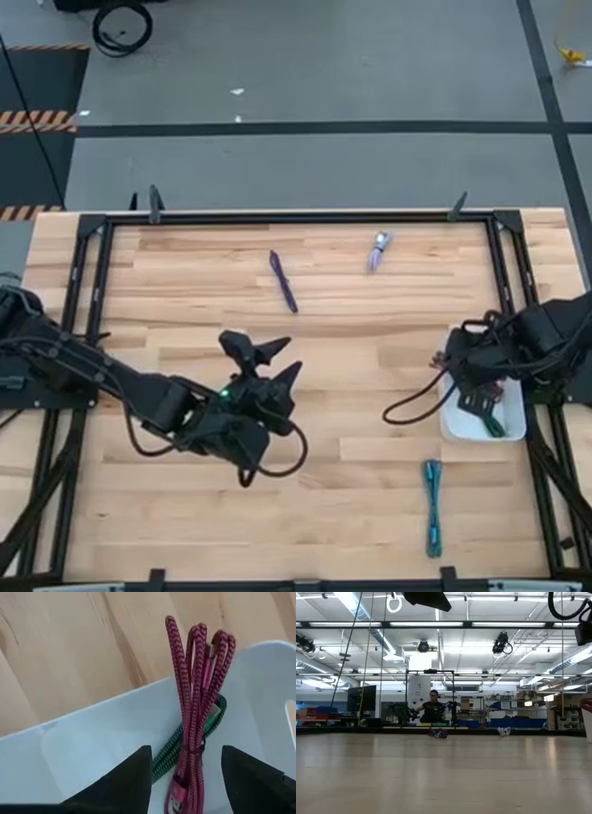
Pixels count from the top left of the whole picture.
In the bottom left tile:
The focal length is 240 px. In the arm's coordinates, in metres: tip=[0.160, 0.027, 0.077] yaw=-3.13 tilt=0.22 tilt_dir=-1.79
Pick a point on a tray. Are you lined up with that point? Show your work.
Tray: pixel (82, 748)
Spot straight below the gripper: (175, 719)
Gap right in the image ≈ -0.078 m
Gap up in the image ≈ -0.024 m
Image right, in the arm's axes = (cos(yaw), sin(yaw)) = (cos(-3.13), sin(-3.13)) = (-1.000, -0.012)
Image up, in the arm's axes = (-sin(yaw), cos(yaw)) = (0.012, -1.000)
Move = gap right * image right + gap up * image up = -0.078 * (-1.000, -0.012) + (-0.024) * (0.012, -1.000) = (0.078, 0.025) m
Target = tip + move = (0.160, 0.027) + (0.078, 0.025) = (0.238, 0.052) m
Length of the move = sqrt(0.078^2 + 0.025^2) = 0.082 m
Lined up (within 0.02 m)? 0.082 >= 0.02, so no
